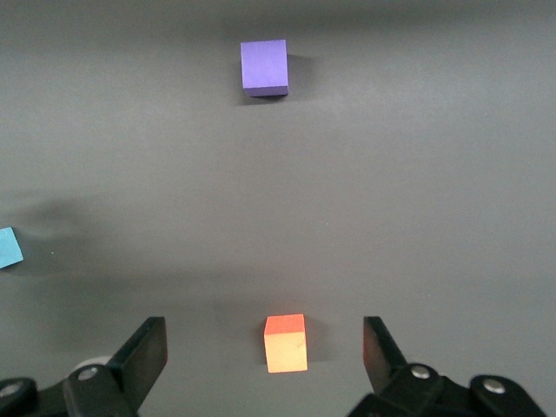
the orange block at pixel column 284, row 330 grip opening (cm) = 6
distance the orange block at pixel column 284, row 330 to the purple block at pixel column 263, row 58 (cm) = 39
